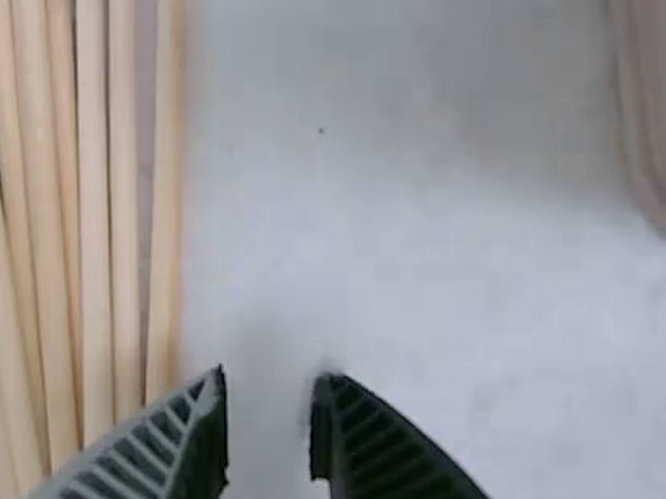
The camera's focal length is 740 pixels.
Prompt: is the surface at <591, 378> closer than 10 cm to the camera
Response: No.

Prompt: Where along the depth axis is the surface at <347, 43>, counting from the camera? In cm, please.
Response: Maybe 15.5 cm.

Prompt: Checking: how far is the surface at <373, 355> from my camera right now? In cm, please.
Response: 14.8 cm, roughly.

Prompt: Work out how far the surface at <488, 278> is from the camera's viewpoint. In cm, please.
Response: 14.6 cm, roughly.

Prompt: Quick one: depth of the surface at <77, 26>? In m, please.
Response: 0.162 m from the camera.

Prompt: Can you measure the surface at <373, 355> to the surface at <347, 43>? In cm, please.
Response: The distance is about 6.5 cm.

